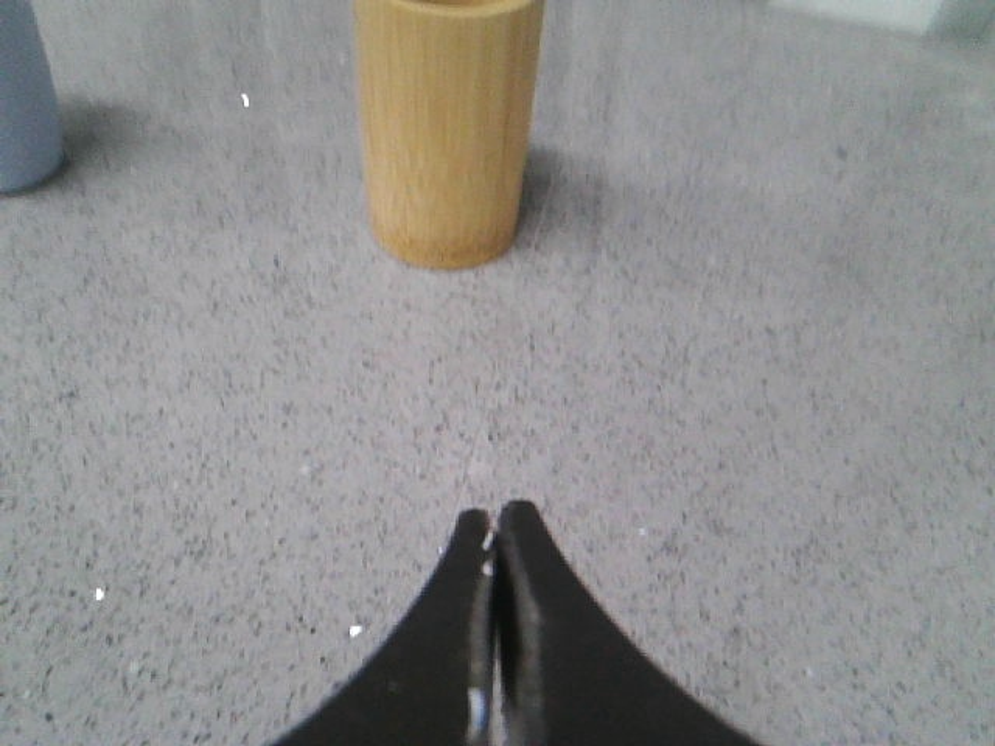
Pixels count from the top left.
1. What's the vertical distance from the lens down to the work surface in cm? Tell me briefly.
It's 26.1 cm up.
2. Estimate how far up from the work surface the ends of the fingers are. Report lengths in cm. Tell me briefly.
I'd estimate 15.3 cm.
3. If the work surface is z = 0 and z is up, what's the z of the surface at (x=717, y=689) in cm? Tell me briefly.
Its height is 0.0 cm.
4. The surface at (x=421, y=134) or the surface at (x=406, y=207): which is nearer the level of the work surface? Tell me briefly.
It's the surface at (x=406, y=207).
